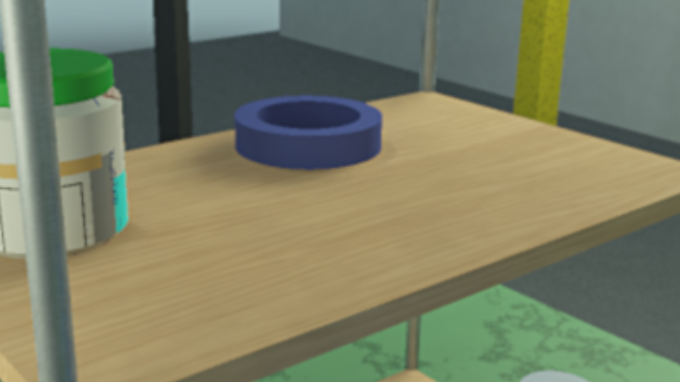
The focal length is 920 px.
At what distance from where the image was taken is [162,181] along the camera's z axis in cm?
59.6

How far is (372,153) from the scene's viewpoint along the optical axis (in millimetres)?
647

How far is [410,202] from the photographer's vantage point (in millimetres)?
570

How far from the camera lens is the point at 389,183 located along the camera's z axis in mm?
602

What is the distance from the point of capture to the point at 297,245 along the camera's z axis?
504 millimetres

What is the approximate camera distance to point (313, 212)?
550 millimetres

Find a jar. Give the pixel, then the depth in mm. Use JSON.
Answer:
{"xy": [78, 148], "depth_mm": 463}

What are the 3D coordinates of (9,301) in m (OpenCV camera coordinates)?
(-0.158, 0.053, 0.434)

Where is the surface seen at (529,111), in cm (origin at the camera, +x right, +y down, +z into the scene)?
(54.5, -22.7, 267.6)

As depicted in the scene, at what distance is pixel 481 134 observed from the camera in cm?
71.0

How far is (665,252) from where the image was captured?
2.827m
